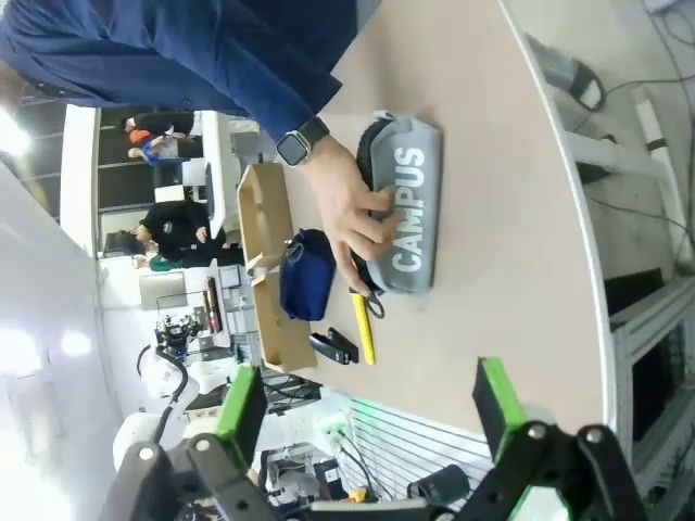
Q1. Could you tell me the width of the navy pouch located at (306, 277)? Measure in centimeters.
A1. About 10.8 cm.

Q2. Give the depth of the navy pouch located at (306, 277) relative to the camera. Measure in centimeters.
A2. About 75.0 cm.

